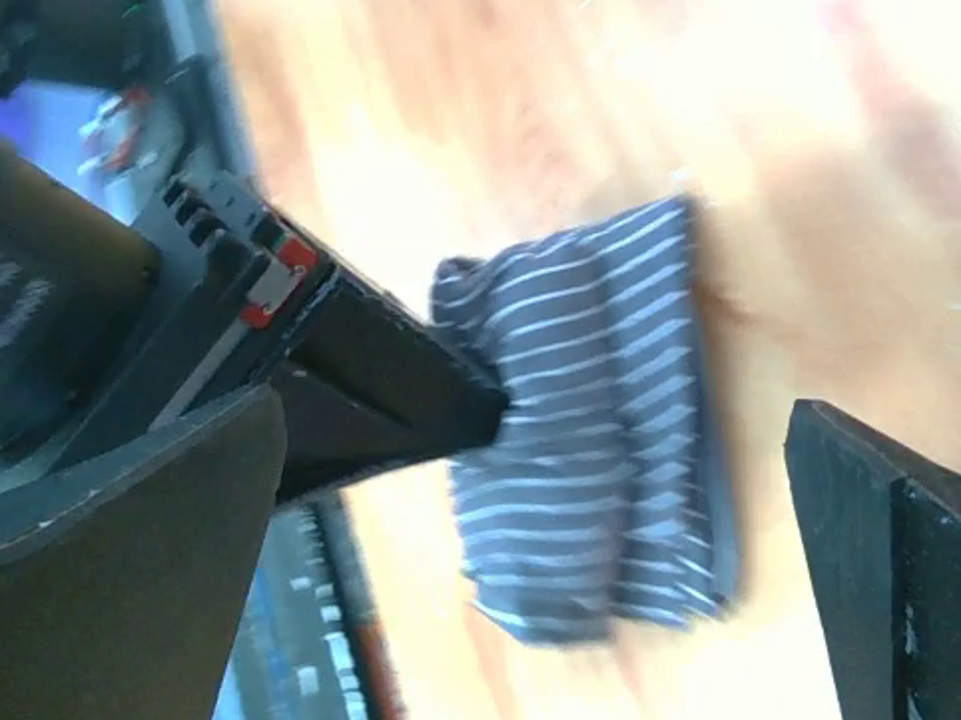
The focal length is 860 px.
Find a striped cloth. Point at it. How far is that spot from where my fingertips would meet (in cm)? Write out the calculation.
Where the fingertips would meet: pixel (531, 412), depth ≈ 14.9 cm
Striped cloth: pixel (589, 497), depth ≈ 22.4 cm
Ahead = object depth - fingertip depth = 22.4 - 14.9 = 7.5 cm
Right of the fingertips ≈ 1.2 cm
Down from the fingertips ≈ 3.1 cm
Total distance = sqrt(ahead^2 + right^2 + down^2) = sqrt(7.5^2 + 1.2^2 + 3.1^2) = 8.2 cm
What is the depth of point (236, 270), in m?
0.167
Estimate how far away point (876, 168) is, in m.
0.189
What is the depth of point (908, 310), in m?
0.185
